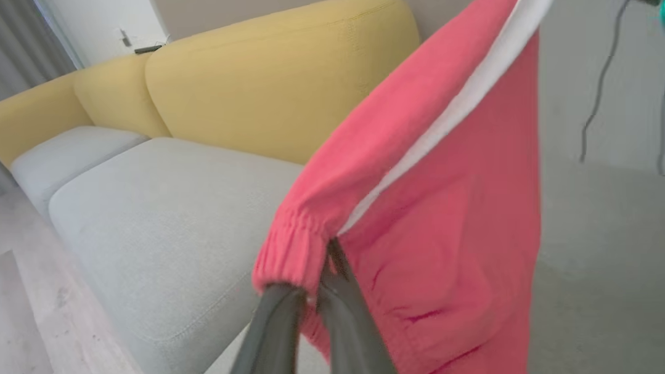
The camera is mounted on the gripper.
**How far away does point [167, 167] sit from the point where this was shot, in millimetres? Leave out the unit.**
952

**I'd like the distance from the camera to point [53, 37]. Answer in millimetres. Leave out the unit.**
2482

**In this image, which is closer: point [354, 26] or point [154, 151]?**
point [354, 26]

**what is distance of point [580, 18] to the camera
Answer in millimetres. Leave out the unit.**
768

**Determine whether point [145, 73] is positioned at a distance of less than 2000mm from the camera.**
yes

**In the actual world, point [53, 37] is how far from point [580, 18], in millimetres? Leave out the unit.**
3621

